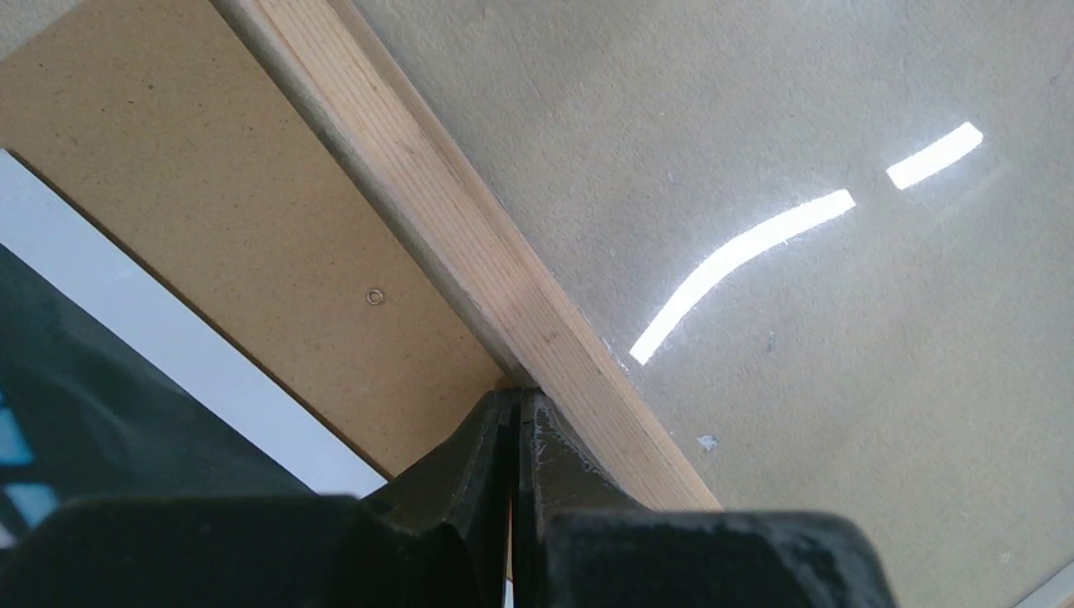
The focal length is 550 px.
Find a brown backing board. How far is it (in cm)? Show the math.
Pixel: (151, 120)
Opposite edges: (184, 298), (317, 141)
Size in pixels = sqrt((317 - 184)^2 + (298 - 141)^2) = 206 px
True size: about 5.0 cm
Distance from the camera = focal length * true size / size in pixels = 550 * 5.0 / 206 = 13.3 cm
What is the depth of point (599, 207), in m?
0.148
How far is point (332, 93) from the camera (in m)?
0.127
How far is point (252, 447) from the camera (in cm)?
14.0
